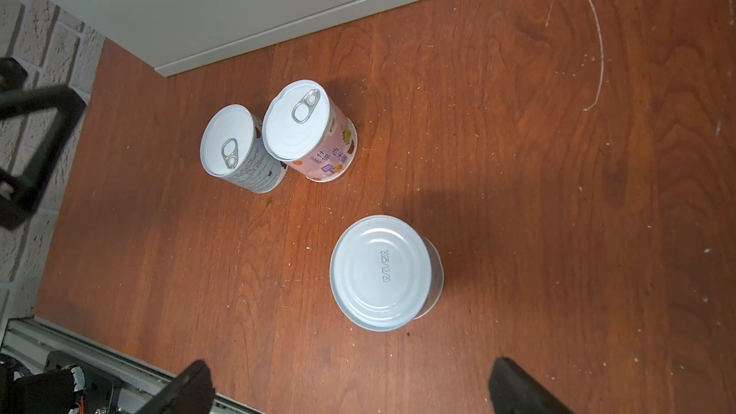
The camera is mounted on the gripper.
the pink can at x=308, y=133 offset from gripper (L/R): left by 33 mm
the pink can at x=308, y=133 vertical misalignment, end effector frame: up by 32 mm
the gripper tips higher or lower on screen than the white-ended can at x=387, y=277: lower
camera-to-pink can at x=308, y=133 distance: 255 mm
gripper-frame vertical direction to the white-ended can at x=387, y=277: down
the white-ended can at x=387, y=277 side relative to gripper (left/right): right
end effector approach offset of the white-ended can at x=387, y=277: 97 mm
